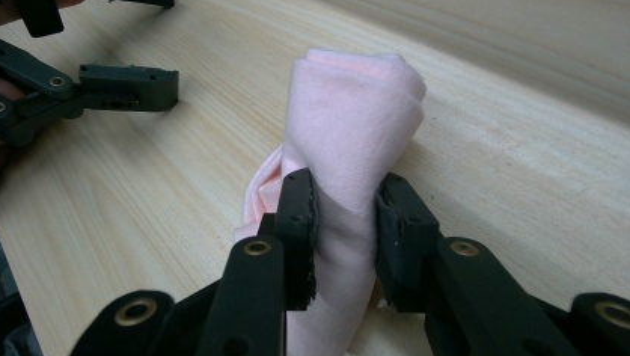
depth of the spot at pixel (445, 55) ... 0.126 m.
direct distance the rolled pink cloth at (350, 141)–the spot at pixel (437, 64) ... 0.063 m.
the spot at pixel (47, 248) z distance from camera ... 0.175 m.
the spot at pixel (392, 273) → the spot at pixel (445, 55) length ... 0.093 m.
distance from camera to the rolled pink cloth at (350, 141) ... 0.089 m.
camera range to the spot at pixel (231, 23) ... 0.178 m.
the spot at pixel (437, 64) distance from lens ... 0.126 m.
